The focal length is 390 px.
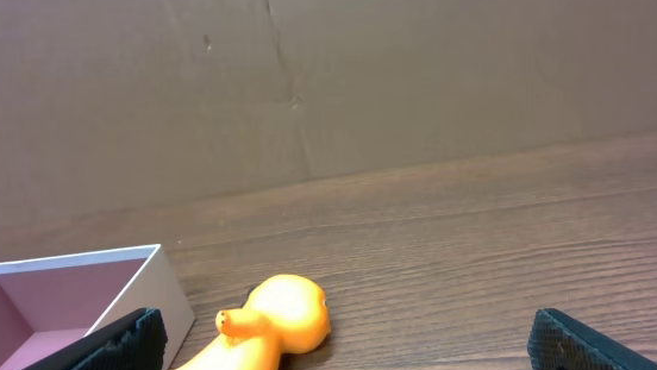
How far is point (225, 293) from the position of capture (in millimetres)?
421

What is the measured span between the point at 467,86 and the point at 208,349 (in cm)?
48.8

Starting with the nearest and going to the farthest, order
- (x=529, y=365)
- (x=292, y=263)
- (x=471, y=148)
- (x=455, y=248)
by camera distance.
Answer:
(x=529, y=365) < (x=455, y=248) < (x=292, y=263) < (x=471, y=148)

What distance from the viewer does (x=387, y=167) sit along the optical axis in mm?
630

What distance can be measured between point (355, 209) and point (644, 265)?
12.48 inches

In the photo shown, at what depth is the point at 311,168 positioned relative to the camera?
2.104 ft

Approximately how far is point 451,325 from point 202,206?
45.8 centimetres

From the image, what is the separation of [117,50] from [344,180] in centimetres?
39.0

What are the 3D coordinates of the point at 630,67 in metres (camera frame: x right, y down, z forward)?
(0.430, -0.168, 0.532)

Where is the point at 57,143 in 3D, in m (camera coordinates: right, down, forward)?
(-0.445, -0.068, 0.647)

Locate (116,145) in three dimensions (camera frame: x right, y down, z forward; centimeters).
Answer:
(-34.8, -6.4, 64.3)

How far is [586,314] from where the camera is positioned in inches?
11.67

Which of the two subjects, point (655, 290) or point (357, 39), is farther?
point (357, 39)

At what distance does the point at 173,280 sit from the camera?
36.0 centimetres

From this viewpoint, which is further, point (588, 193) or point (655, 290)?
point (588, 193)

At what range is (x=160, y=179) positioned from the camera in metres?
0.667

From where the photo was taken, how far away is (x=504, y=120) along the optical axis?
58.1 cm

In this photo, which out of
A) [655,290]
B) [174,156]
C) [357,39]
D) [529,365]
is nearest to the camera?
[529,365]

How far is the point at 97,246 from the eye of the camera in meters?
0.584

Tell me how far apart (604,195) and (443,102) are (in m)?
0.246

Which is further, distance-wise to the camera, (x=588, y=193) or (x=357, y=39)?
(x=357, y=39)

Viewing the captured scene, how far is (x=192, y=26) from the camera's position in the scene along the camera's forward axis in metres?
0.557

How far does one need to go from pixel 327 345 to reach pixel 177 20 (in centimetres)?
48.3
